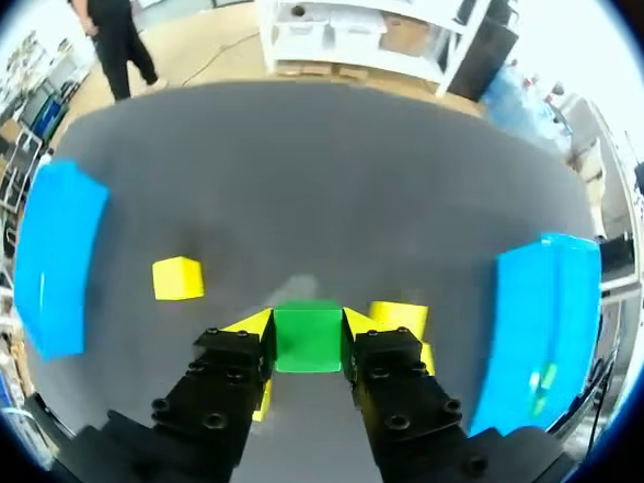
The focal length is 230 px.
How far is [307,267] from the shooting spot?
0.179 m

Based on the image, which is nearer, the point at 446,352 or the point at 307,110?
the point at 446,352

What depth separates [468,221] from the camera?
18.9cm

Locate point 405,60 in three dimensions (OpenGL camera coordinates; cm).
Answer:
(51.2, 107.0, -100.4)

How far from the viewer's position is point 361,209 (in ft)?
0.620

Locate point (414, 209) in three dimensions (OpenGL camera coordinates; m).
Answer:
(0.081, 0.027, -0.190)

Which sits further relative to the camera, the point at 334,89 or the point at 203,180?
the point at 334,89

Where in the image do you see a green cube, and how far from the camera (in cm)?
(308, 335), 11.1 cm

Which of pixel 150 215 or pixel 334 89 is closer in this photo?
pixel 150 215

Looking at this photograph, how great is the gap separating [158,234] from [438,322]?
0.867ft

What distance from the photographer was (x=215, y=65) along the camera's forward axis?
1.160m

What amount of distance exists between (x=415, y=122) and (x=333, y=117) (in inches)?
3.53

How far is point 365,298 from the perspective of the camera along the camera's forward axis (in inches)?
6.85

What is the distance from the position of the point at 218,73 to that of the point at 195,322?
1643 mm

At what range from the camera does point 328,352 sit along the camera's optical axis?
110mm

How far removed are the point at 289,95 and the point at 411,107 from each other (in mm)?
137

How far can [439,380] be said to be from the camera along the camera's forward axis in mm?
157

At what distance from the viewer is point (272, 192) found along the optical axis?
19.1 cm
